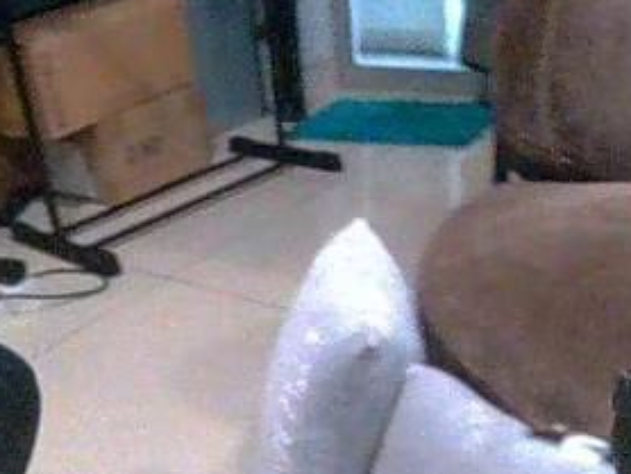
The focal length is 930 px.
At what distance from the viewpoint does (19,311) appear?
1692 millimetres

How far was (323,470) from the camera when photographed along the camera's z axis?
0.774 metres

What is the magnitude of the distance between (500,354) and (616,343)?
88 mm

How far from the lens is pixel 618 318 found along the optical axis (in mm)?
676

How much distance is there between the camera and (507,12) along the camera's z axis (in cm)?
98.6

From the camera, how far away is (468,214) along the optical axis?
3.042ft

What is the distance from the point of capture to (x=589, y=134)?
3.148 ft

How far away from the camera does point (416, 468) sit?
2.080 ft

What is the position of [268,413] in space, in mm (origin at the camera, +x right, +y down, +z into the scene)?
(-41, 160, 827)

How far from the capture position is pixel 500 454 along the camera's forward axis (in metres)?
0.588

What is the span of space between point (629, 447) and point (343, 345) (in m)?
0.636

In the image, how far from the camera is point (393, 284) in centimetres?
84.0

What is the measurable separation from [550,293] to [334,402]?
0.187m

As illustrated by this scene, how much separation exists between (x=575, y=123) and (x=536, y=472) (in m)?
0.485

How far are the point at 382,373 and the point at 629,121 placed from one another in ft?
1.335

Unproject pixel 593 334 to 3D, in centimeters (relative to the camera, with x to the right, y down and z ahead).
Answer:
(19.7, 7.0, 67.2)

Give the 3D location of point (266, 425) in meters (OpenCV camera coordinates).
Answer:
(-0.043, 0.171, 0.833)
